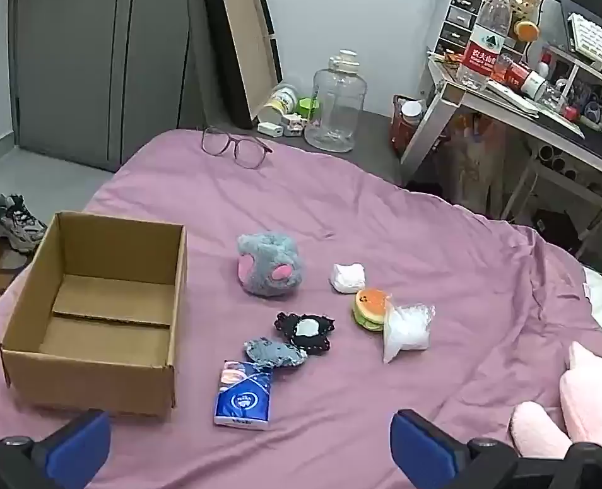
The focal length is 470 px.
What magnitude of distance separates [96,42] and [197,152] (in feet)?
2.873

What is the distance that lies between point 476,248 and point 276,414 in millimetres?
493

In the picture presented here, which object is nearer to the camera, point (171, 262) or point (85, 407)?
point (85, 407)

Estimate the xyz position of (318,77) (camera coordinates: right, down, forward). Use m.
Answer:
(0.043, -0.369, 0.993)

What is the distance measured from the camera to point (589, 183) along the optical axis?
3.849 feet

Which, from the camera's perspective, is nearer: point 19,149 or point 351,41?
point 351,41

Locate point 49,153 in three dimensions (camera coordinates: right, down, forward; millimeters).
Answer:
(-965, -381, 1629)

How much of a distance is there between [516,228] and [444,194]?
18.74 inches

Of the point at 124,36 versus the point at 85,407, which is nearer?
the point at 85,407

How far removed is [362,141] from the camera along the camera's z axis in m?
1.140

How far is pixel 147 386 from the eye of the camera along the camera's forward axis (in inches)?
14.58

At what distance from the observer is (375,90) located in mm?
1305

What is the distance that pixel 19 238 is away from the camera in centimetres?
114.0

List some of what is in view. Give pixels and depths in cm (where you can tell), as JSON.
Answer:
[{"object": "purple bedspread", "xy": [320, 462], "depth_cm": 41.1}, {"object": "clear jug", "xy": [335, 102]}, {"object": "grey plush paw", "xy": [268, 264], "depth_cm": 55.8}, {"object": "pink plush toy", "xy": [592, 394], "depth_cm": 49.5}, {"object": "cluttered desk", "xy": [572, 91]}, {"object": "empty cardboard box", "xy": [96, 317], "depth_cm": 48.7}]

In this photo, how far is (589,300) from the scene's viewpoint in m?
0.777

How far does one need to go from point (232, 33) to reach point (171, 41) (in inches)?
18.71

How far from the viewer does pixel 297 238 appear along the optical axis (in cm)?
69.9

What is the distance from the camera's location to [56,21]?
1.329m
